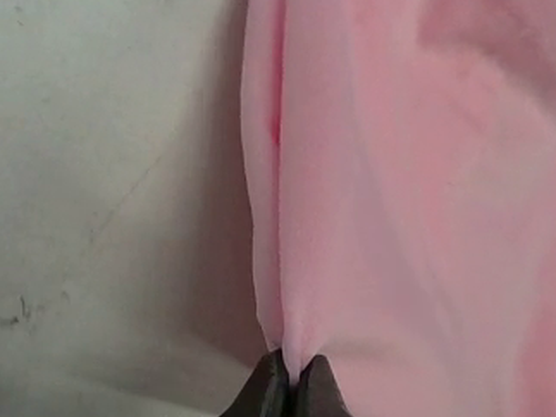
Question: Quick sanity check: the spot at pixel <417, 293> more than 20 centimetres out from the camera?
Answer: yes

Question: So how far away from us is the spot at pixel <370, 35> in this picture, in centimetres? Just the number.
Answer: 22.5

Question: Tell me which of the spot at pixel <493, 226> and the spot at pixel <147, 264> sits nearer to the lens.
Answer: spot at pixel <147, 264>

